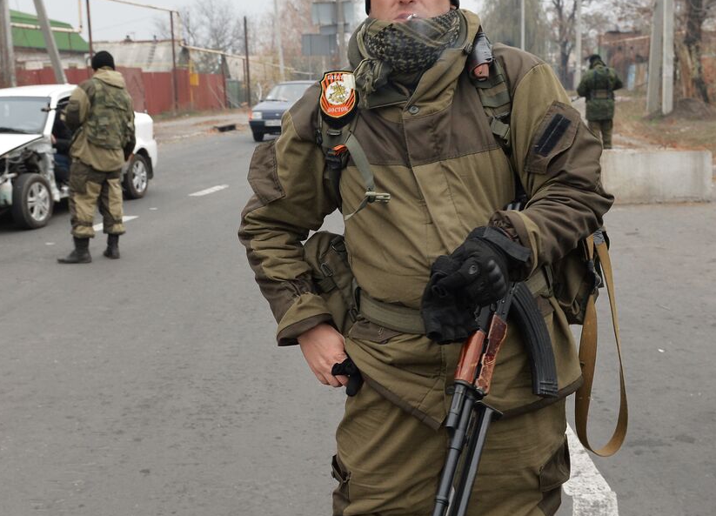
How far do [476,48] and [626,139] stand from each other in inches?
817

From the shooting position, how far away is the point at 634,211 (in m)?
12.0

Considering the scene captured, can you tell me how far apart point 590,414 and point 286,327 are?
2945 millimetres

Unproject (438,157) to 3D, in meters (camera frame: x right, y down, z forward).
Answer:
(0.19, -0.23, 2.34)

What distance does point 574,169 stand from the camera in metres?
2.34

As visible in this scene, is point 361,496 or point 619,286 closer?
point 361,496

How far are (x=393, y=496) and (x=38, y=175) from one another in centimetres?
1017

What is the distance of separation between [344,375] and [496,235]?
21.1 inches

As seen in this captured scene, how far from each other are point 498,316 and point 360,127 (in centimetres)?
57

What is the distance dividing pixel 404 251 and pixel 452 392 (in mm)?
347

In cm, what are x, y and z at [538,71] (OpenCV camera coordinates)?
(43, -45, 241)

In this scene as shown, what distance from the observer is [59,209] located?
13155 millimetres

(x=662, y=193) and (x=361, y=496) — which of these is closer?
(x=361, y=496)

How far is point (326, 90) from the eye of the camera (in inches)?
95.1

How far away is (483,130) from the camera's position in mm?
2365

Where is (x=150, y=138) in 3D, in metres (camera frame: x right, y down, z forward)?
(-3.06, -1.76, 15.24)

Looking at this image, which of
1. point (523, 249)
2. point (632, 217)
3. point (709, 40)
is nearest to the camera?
point (523, 249)

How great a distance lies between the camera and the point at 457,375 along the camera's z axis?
2.21 meters

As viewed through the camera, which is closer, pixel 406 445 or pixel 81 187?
pixel 406 445

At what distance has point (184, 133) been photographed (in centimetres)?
3099

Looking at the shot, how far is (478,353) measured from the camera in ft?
7.22

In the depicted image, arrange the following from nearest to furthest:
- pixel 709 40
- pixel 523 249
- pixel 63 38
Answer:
1. pixel 523 249
2. pixel 709 40
3. pixel 63 38

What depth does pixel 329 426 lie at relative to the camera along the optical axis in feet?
16.1
